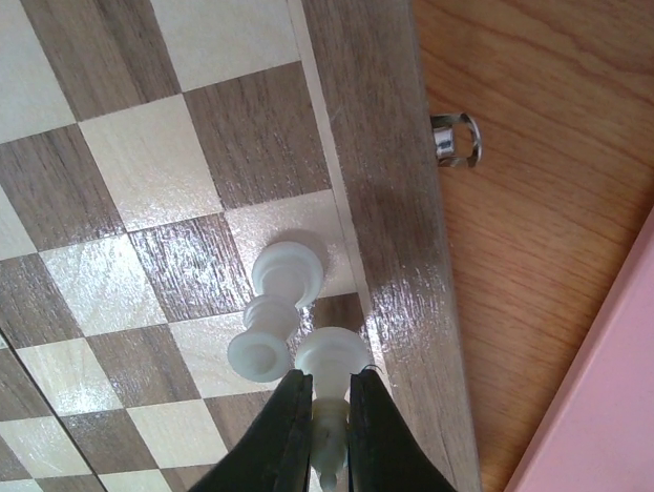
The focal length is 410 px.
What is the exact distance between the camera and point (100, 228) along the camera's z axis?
4.52 inches

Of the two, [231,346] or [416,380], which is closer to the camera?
[231,346]

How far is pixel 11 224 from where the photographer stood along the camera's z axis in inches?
4.61

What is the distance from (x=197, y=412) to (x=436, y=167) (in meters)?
0.112

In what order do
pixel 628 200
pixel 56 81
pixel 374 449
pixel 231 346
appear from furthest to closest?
pixel 628 200 → pixel 56 81 → pixel 231 346 → pixel 374 449

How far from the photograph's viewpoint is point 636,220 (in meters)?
0.123

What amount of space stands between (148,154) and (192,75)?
2.3cm

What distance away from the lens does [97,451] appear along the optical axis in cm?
15.4

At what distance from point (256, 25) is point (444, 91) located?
5.4 cm

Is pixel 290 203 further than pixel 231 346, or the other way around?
pixel 290 203

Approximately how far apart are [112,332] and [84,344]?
12mm

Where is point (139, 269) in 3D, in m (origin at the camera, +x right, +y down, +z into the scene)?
(-0.055, 0.007, 0.119)

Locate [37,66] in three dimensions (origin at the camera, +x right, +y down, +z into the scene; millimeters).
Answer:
(-70, -43, 99)

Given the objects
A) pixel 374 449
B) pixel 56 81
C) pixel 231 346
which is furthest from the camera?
pixel 56 81

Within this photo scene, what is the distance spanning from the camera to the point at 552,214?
0.125 metres

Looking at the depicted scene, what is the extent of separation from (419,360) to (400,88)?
0.077 m

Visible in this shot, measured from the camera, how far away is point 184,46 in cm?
9.4

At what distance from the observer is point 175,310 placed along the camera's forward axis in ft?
0.407

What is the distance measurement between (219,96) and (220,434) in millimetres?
112

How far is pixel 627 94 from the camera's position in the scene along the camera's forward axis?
11.0 centimetres

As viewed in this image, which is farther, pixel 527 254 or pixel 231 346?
pixel 527 254

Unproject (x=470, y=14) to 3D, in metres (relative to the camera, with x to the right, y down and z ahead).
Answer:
(0.037, -0.060, 0.106)

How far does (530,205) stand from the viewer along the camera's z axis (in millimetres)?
125
